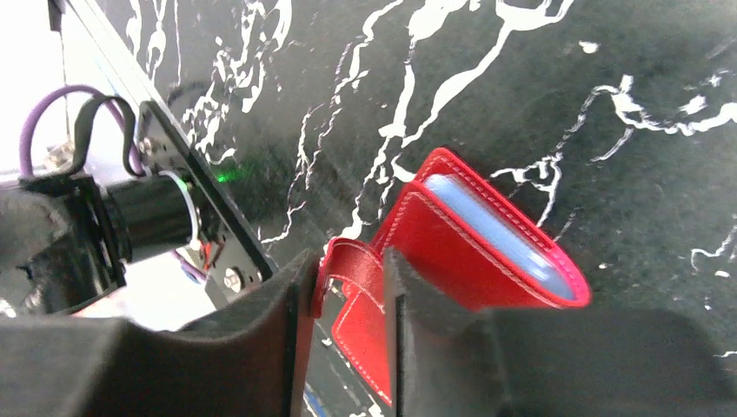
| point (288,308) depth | 10.4cm |
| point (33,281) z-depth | 20.7cm |
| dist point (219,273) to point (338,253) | 19.8cm |
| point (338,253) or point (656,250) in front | point (656,250) |
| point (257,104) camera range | 22.5cm |
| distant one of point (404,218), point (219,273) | point (219,273) |
